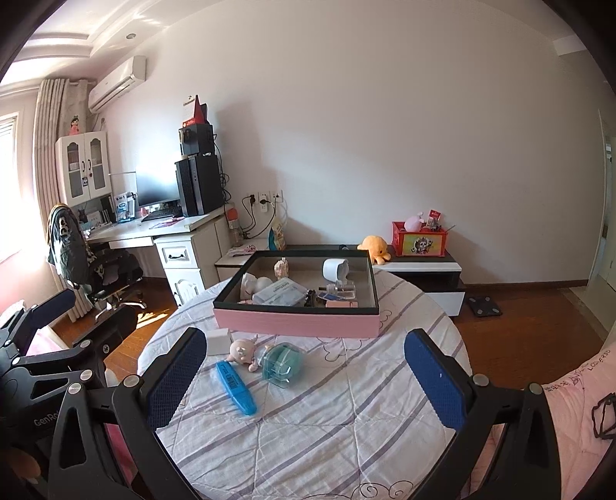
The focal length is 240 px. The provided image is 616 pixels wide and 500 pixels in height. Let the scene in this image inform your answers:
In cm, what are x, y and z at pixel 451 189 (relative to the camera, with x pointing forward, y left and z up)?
(133.1, -100.7, 50.7)

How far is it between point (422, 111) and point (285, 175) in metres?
1.034

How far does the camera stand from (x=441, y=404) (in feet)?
0.214

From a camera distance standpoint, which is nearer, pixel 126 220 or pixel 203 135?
pixel 203 135

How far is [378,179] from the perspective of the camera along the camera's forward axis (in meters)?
1.413

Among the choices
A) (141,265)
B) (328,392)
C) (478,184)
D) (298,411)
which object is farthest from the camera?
(141,265)

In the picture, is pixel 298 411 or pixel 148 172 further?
pixel 148 172

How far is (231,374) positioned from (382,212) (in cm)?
143.6

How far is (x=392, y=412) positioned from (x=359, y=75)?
1.684 meters

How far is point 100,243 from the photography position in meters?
1.424

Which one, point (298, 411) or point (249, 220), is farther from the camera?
point (249, 220)

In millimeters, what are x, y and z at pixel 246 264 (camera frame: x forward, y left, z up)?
(542, 132, -1)

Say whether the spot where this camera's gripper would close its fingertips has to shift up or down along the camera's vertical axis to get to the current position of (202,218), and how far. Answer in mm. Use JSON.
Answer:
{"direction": "up", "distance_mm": 300}

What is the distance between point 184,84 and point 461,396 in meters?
2.158

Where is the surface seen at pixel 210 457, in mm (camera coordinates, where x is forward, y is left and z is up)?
(185, 105, -220)

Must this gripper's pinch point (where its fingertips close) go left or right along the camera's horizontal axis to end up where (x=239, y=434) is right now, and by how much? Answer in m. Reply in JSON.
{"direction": "left", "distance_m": 0.077}

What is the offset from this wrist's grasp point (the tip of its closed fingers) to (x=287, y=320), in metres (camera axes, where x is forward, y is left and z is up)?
(0.248, 0.028, -0.056)

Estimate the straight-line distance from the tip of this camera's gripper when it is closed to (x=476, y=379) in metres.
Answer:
0.092

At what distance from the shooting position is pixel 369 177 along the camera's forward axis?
1.415 meters

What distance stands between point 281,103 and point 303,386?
1595 millimetres

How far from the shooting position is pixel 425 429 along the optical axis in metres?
0.198

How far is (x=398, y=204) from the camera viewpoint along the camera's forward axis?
57.10 inches

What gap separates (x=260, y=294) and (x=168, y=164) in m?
1.576

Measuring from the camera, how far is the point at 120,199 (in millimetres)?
1776

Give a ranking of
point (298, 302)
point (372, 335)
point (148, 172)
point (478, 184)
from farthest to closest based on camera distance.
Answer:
point (148, 172), point (478, 184), point (298, 302), point (372, 335)

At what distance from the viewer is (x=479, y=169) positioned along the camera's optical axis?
4.016 ft

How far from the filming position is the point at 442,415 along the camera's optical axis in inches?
2.46
